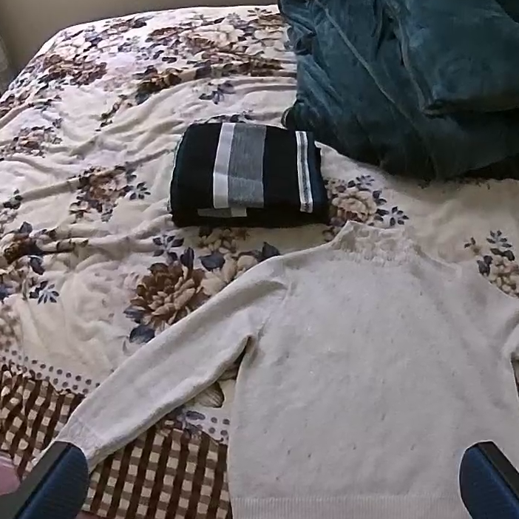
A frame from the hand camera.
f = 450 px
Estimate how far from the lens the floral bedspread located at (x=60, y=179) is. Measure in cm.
100.9
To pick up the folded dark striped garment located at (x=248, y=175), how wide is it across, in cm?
30.2
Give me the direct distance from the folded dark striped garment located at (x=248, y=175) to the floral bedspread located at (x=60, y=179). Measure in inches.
19.9
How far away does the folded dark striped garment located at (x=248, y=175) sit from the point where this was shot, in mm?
863
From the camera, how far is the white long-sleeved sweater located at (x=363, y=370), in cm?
71.0
